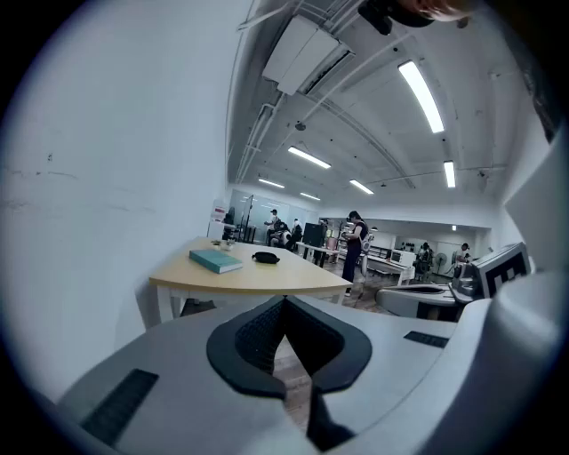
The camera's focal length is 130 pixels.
Input: Identify whichever of point 347,236 and point 269,202 lies farther from the camera.
Output: Point 269,202
Input: Can you tell if point 346,276 is more than 4 meters away from the camera? Reply YES or NO.
Output: NO
Input: What distance separates point 366,124 from point 309,121, in m?
Output: 1.30 meters
Input: camera distance: point 309,121 less than point 377,192? Reply YES or NO.
Output: YES
Input: How far is point 384,135 from where the picture was taken, in m?
Output: 2.22 meters
Input: I'm wondering how far point 384,135 is from point 347,236. Answer in m.
Output: 2.47 meters
Input: Under 3.9 meters from the camera, point 366,124? Reply YES or NO.
Output: YES
